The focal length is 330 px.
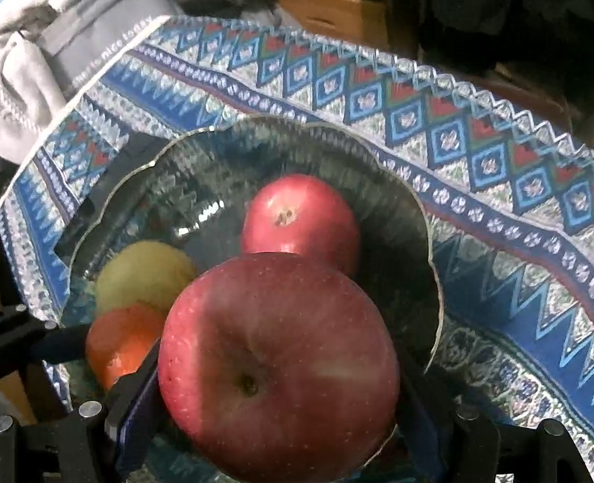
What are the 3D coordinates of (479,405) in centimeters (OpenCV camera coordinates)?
(9.3, 8.0, 13.1)

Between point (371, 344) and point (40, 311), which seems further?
point (40, 311)

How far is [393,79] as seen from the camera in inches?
9.46

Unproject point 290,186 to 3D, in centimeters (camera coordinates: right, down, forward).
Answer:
(-0.3, -2.9, 17.3)

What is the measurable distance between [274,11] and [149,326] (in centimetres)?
83.8

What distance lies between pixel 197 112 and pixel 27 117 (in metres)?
0.296

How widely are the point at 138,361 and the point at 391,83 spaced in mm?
260

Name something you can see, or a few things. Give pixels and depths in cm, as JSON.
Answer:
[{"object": "orange", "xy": [122, 342], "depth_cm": 12.9}, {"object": "large red apple", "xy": [279, 369], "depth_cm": 7.2}]

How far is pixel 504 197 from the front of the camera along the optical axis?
0.613 ft

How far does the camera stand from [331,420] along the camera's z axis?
0.221 ft

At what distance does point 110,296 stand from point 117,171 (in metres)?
0.175

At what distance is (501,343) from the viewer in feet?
0.466

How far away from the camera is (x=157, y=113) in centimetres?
32.1

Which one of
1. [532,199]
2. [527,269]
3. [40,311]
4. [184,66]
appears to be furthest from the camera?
[184,66]

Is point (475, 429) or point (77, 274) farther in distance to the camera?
point (77, 274)

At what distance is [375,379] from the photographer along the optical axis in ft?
0.242

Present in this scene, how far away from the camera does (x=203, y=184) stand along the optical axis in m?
0.271

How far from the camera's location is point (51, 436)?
0.185 feet
